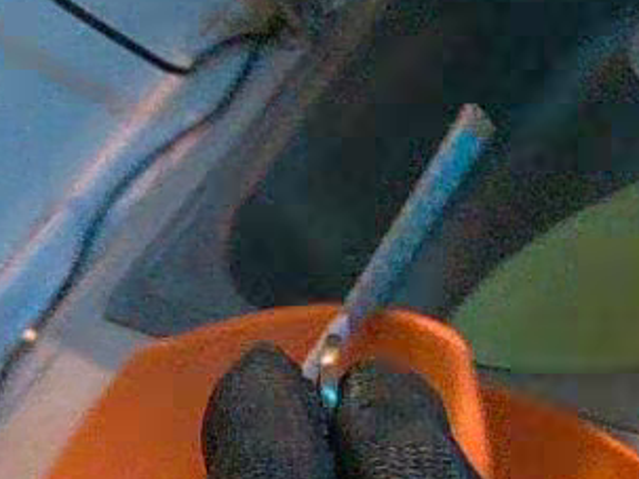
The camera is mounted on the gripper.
<question>How far is the point at <95, 461> from where the picture was taken?</question>
<answer>31.9 cm</answer>
<question>Depth estimate for the point at <553, 74>, please.</question>
<answer>67.1 cm</answer>
<question>the depth at the point at <123, 340>?</question>
<answer>47.0 cm</answer>
